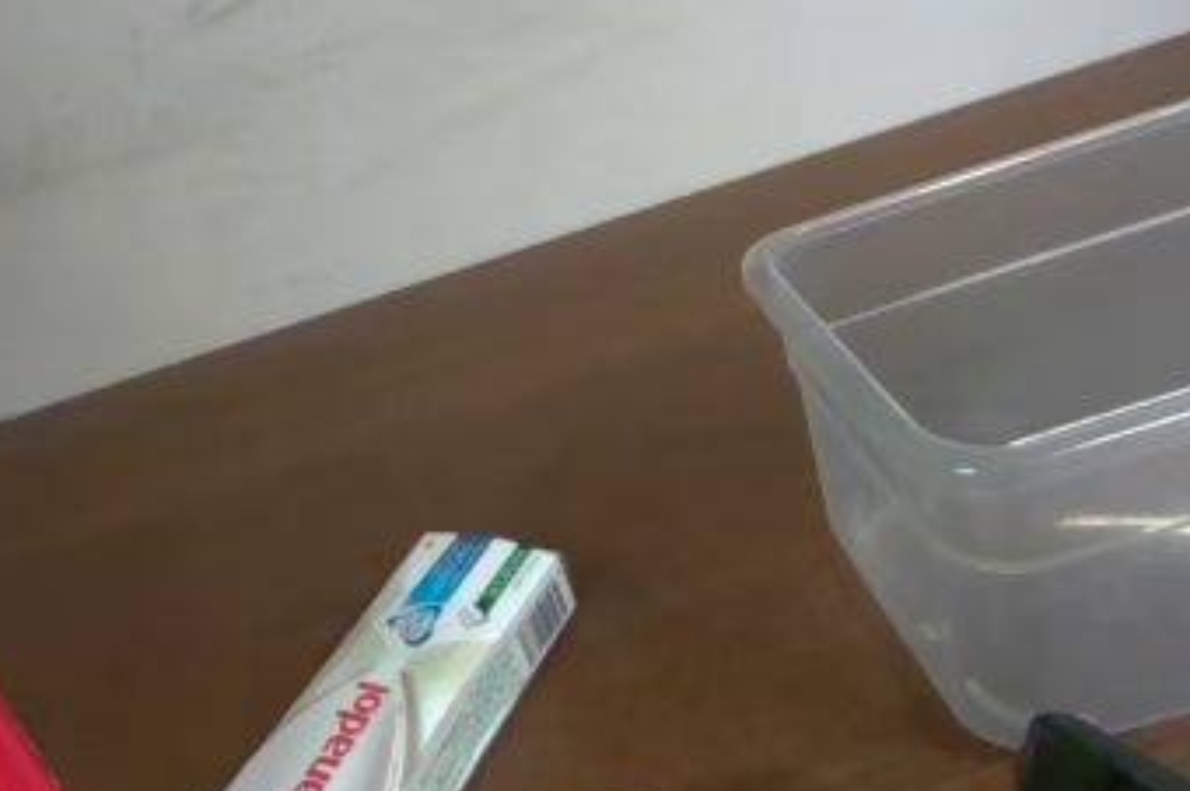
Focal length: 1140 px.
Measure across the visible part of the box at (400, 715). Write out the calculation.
True size ≈ 5.0 cm
Edge pixels: (326, 669), (474, 761)
Size in pixels = √((474 - 326)² + (761 - 669)²) = 174 px
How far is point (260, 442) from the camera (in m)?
0.523
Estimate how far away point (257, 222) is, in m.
0.599
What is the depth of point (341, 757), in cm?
29.9
